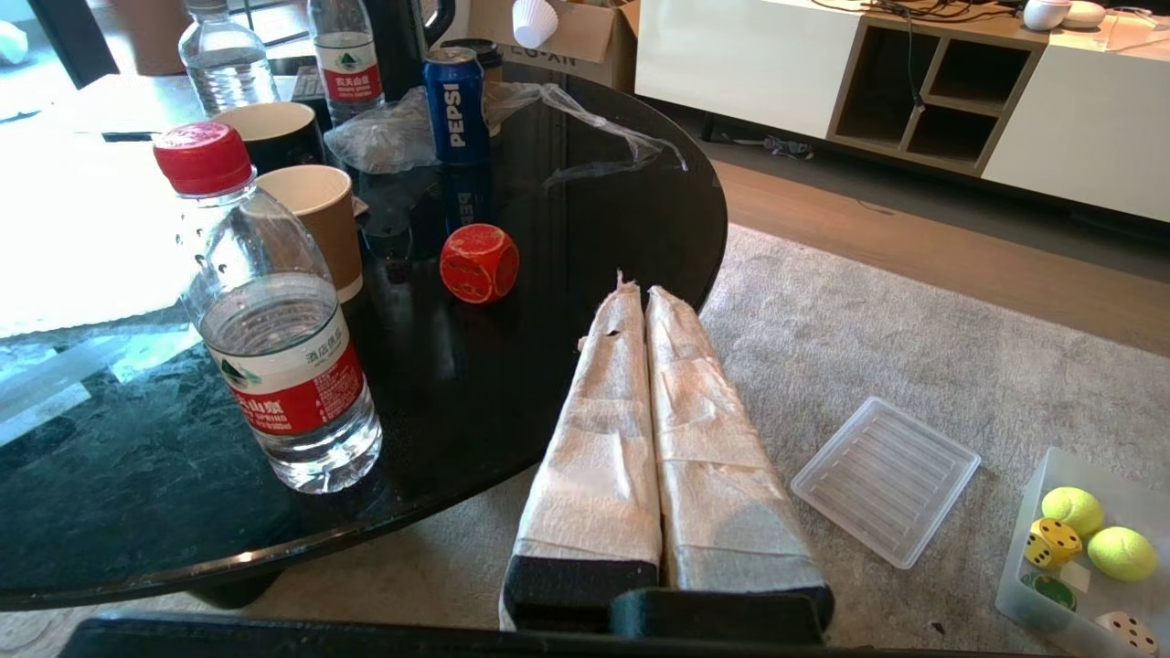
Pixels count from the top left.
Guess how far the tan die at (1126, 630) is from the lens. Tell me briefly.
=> Close to 28.2 in.
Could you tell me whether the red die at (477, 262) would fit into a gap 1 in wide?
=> No
